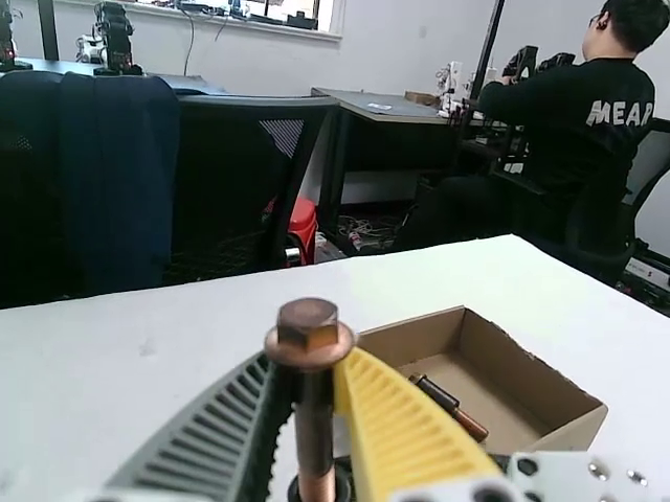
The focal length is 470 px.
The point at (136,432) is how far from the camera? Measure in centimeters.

33.0 cm

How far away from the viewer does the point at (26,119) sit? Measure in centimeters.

45.2 cm

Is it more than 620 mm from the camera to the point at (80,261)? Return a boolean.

false

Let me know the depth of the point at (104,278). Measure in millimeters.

496 mm

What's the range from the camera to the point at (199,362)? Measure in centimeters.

39.9 cm

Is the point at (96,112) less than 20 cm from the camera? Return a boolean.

false

